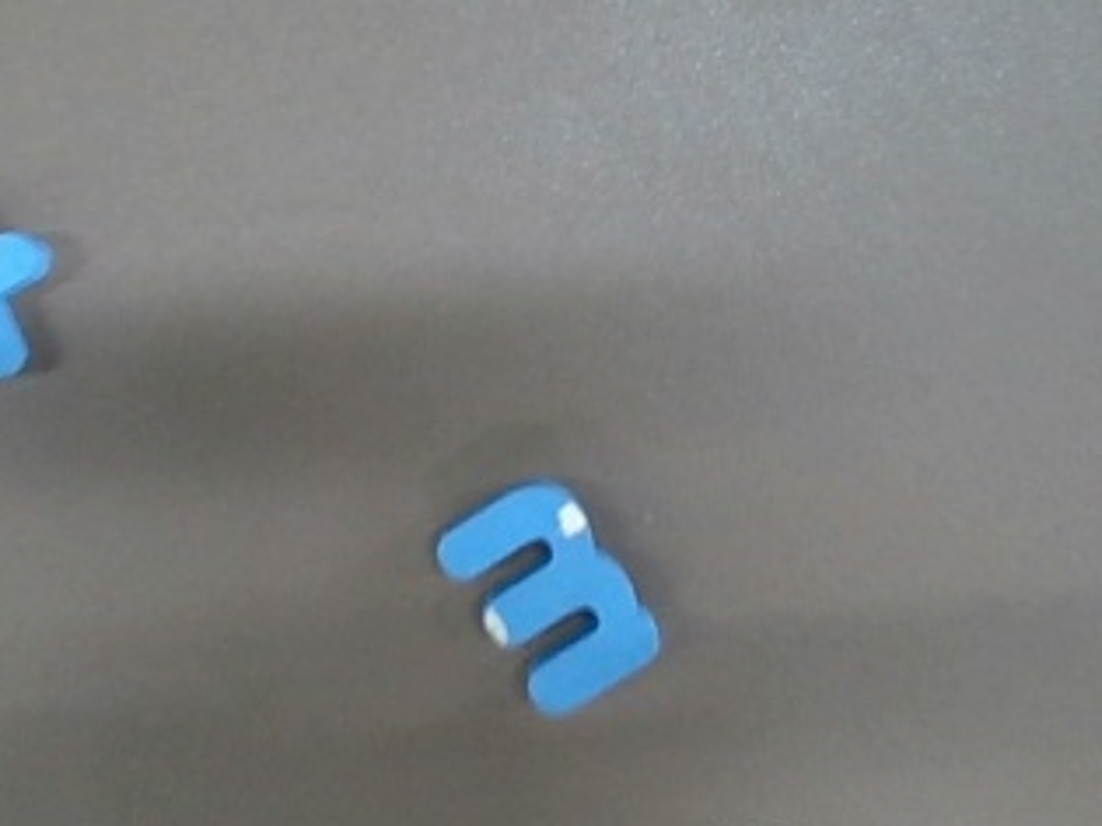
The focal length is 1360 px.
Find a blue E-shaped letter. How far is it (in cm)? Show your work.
Location: (551, 593)
Edge pixels: (489, 504), (612, 686)
Size in pixels = sqrt((612 - 489)^2 + (686 - 504)^2) = 220 px
Physical size ≈ 3.7 cm
Depth = focal length * physical size / size in pixels = 1360 * 3.7 / 220 = 22.9 cm
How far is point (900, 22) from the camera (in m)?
0.216
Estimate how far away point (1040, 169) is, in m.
0.219
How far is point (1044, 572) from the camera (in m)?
0.228
